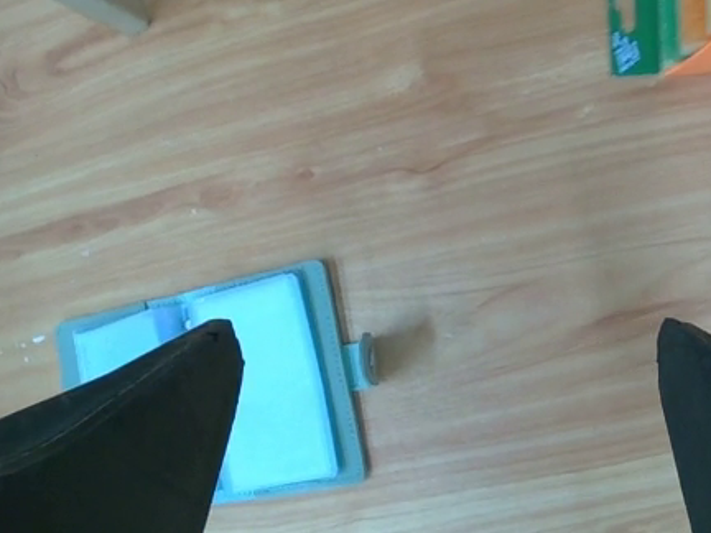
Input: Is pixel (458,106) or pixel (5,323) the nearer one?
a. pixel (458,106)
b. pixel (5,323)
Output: a
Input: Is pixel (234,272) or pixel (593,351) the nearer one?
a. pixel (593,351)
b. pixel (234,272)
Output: a
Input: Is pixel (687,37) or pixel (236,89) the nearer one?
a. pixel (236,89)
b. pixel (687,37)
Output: b
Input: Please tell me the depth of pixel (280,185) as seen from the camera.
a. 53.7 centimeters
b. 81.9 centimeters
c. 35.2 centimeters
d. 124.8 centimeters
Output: c
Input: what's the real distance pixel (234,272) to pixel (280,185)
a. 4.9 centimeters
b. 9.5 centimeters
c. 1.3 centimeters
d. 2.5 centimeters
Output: a
